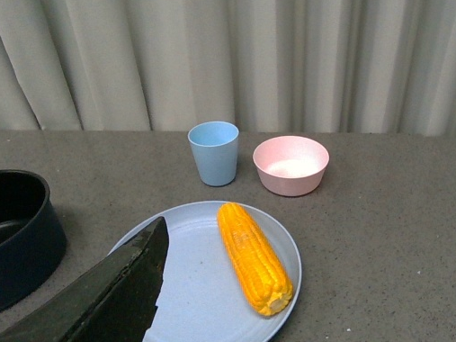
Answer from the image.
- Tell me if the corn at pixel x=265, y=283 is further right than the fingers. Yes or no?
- no
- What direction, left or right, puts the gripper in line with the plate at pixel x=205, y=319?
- left
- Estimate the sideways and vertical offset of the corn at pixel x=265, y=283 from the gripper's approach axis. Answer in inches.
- left 0.9 in; down 8.9 in
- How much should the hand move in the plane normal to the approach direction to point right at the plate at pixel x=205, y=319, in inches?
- left 3.4 in; down 10.8 in
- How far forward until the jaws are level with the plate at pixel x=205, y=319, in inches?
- around 6.1 in
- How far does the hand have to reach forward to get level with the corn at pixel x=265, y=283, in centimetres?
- around 16.4 cm
